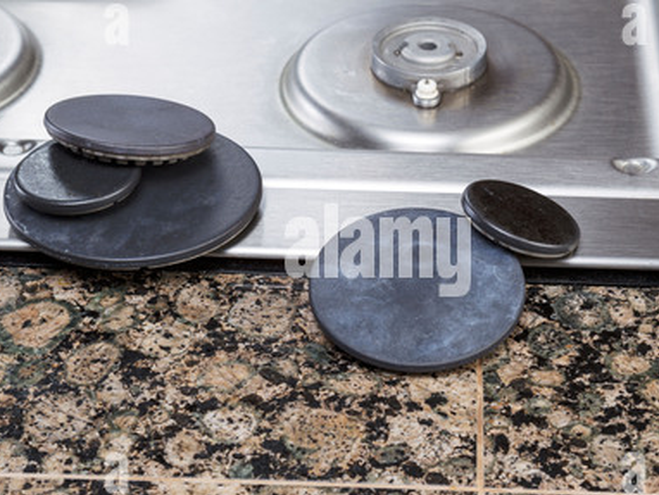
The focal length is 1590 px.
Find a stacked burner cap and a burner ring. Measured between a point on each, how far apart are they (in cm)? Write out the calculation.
Stacked burner cap: pixel (131, 185), depth: about 70.5 cm
Burner ring: pixel (423, 104), depth: about 86.2 cm
Difference in the image plane: about 14.3 cm
Depth difference = 86.2 - 70.5 = 15.7 cm
Straight-line distance = sqrt(difference in the image plane^2 + depth difference^2) = sqrt(14.3^2 + 15.7^2) = 21.2 cm
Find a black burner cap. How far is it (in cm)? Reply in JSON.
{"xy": [154, 214], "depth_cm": 70.1}
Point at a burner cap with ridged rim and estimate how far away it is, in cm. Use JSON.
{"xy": [130, 128], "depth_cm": 71.2}
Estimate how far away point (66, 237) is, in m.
0.689
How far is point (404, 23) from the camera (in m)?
0.911
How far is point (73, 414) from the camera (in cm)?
62.7
